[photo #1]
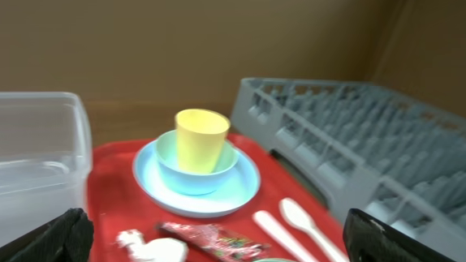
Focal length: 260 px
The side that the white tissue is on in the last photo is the left.
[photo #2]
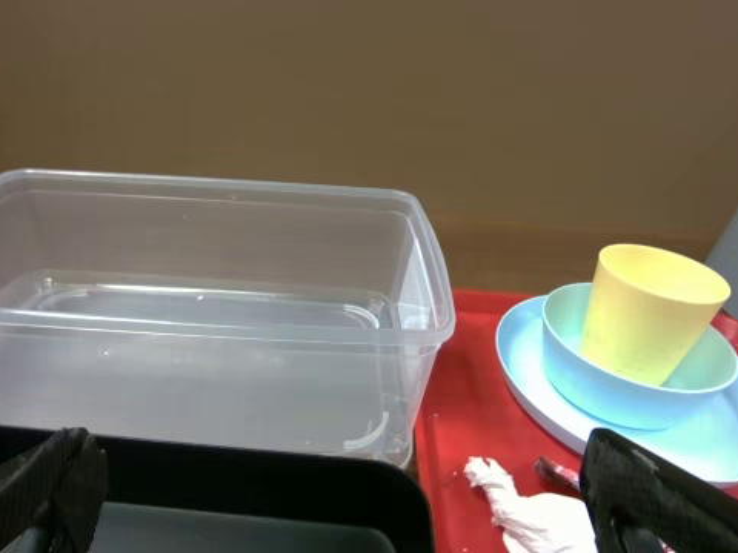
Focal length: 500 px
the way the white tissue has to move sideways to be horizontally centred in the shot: left.
